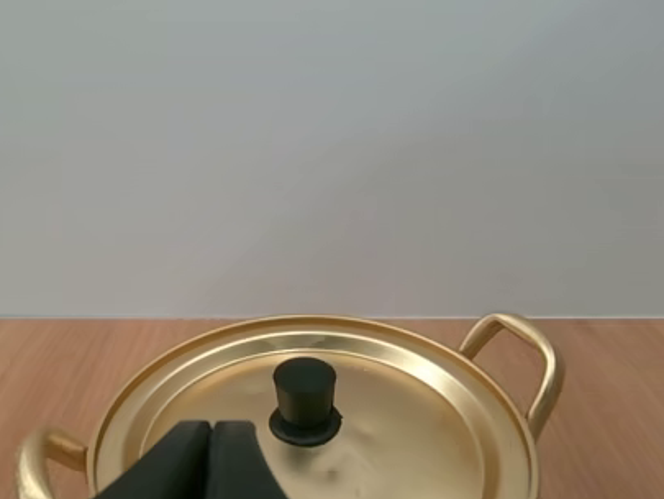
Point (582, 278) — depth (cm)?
45.2 centimeters.
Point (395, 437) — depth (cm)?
24.2 centimeters.
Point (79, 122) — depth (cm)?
38.1 centimeters.
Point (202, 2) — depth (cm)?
35.5 centimeters.
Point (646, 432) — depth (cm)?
34.4 centimeters.
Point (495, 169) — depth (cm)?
41.1 centimeters.
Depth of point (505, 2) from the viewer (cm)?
36.7 centimeters.
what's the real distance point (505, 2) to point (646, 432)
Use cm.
24.5 centimeters.
